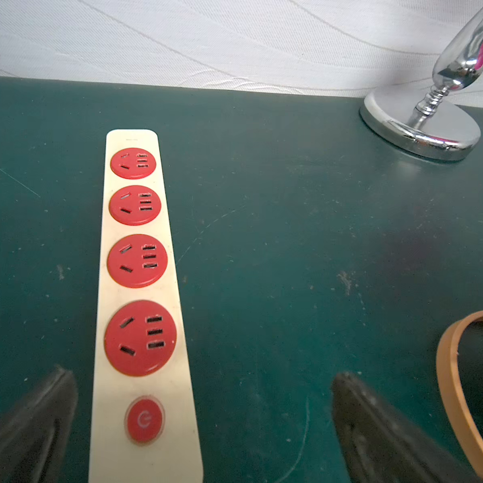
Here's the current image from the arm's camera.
Question: what is distance of the red switch @ x=144, y=416 to the camera
(Unit: inches) Answer in a sentence.
Answer: From where the picture was taken, the red switch @ x=144, y=416 is about 4.5 in away.

Question: Horizontal alignment with the red switch @ x=144, y=416 requires moving which way, left or right? Tell me briefly.
Answer: The red switch @ x=144, y=416 lies to the gripper's left.

Question: Find the depth of the power strip. (Unit: inches) Answer in a sentence.
Answer: The z-distance from the camera to the power strip is 4.3 in.

Question: Relative to the gripper, how far over to the left or right is the power strip, in inches? Answer in a sentence.
Answer: The off-center distance of the power strip from the gripper centerline is 0.9 in to the left.

